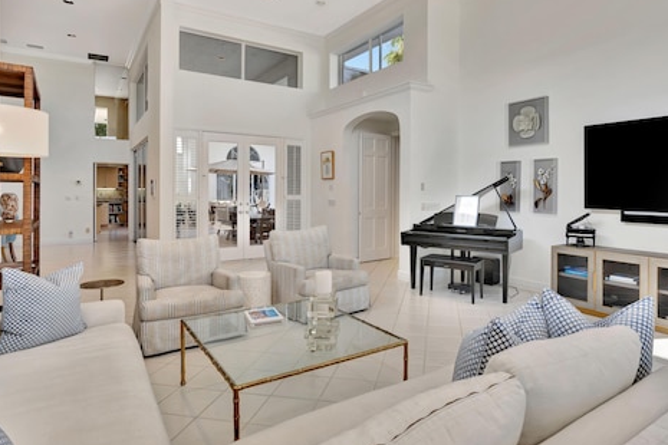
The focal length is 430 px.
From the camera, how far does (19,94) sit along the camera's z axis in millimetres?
3694

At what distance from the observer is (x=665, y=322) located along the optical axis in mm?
3343

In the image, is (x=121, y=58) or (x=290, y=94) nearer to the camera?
(x=290, y=94)

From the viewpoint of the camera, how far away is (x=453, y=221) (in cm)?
495

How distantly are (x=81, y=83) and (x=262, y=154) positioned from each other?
186 inches

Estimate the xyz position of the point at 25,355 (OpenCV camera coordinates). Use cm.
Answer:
(-143, 61, 214)

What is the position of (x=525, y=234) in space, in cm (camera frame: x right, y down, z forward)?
(223, 14, 484)

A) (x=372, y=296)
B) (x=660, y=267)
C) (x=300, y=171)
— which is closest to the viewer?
(x=660, y=267)

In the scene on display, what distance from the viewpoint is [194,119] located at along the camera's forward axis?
6.64 m

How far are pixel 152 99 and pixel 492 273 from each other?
17.6 feet

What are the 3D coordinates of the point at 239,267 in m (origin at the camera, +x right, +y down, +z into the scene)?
(-1.42, 0.67, 6.67)

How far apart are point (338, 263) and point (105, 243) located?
23.6 ft

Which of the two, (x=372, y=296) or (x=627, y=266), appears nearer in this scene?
(x=627, y=266)

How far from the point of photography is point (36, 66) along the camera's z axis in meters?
8.73

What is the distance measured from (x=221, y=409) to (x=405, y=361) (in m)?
1.03

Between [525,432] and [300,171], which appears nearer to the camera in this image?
[525,432]

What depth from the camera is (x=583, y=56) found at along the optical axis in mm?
4146

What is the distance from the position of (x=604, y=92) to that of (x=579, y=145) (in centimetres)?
56

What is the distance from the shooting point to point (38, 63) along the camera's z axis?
8.75 meters

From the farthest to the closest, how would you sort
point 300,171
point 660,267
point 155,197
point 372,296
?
point 300,171, point 155,197, point 372,296, point 660,267

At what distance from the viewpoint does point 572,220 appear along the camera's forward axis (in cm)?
436

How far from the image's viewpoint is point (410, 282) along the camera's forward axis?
5.32 m

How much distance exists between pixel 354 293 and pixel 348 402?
262 cm
